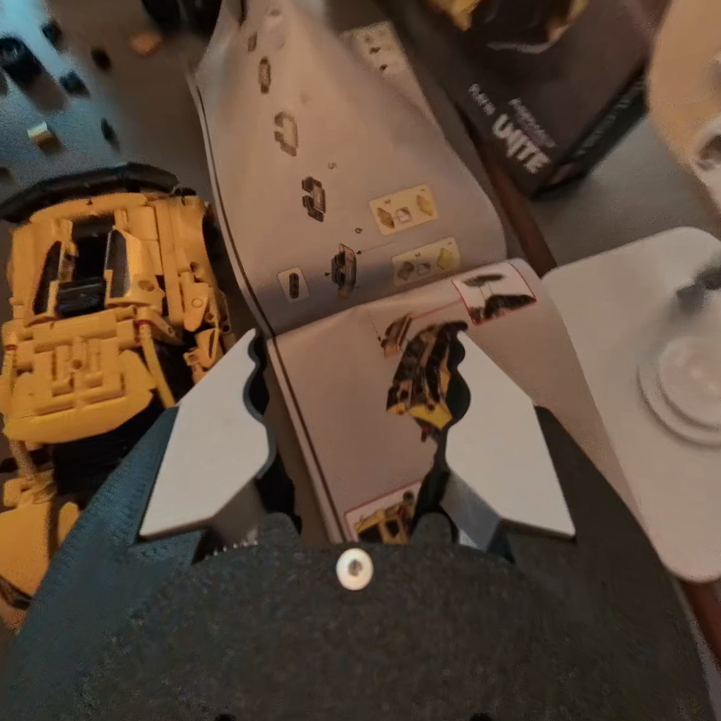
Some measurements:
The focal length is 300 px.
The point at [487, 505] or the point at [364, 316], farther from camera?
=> the point at [364, 316]
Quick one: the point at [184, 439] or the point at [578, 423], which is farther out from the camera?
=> the point at [578, 423]
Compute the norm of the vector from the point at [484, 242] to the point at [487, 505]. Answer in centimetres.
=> 21.5 cm
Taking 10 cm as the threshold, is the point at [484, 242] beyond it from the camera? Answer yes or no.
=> yes
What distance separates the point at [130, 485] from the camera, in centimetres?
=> 6.7 cm
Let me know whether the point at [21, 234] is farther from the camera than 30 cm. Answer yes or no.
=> no
